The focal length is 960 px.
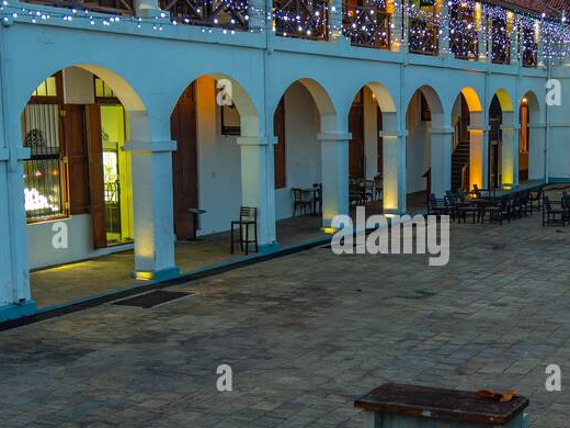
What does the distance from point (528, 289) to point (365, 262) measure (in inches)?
142

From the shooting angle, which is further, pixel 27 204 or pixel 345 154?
pixel 345 154

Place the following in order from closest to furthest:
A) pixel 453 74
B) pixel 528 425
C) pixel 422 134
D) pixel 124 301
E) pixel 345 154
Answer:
pixel 528 425 < pixel 124 301 < pixel 345 154 < pixel 453 74 < pixel 422 134

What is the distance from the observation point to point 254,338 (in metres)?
11.5

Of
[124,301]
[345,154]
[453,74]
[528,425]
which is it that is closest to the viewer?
[528,425]

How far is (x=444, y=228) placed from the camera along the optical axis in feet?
70.7

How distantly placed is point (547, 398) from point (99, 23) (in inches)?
322

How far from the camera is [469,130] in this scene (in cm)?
2888

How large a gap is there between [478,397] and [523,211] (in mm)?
17814

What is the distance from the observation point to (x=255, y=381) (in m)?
9.70

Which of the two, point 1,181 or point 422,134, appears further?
point 422,134

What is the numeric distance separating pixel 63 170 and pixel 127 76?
9.15 ft

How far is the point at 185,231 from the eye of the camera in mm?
19358

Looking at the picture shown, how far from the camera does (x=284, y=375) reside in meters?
9.87

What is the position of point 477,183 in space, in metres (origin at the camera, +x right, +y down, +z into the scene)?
(5.59, -0.88, 27.59)

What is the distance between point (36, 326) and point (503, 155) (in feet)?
65.2

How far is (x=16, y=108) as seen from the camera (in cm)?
1254

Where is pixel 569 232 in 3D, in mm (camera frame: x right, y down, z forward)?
(6339, 390, 20915)

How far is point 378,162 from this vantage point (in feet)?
89.3

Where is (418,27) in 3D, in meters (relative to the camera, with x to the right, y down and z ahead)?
(3.43, -4.73, 24.73)

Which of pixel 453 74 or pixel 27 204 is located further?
pixel 453 74

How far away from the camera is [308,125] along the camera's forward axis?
23476 mm

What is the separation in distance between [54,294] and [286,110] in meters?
10.2
